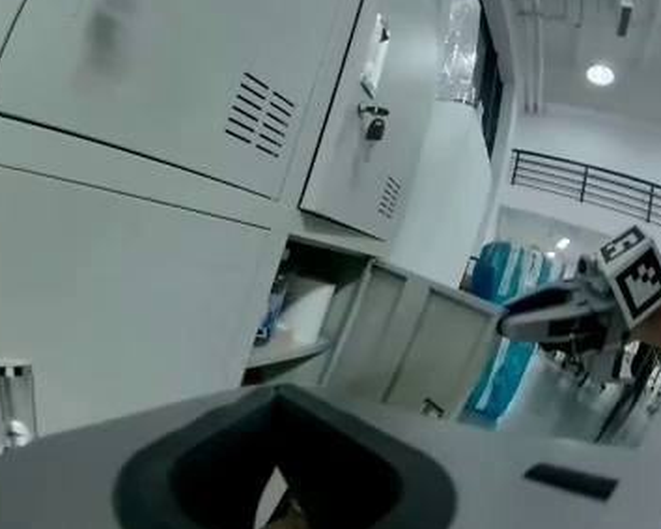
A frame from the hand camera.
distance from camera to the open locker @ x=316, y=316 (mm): 558
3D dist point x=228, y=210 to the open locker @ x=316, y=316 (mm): 358
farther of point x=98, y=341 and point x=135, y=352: point x=135, y=352
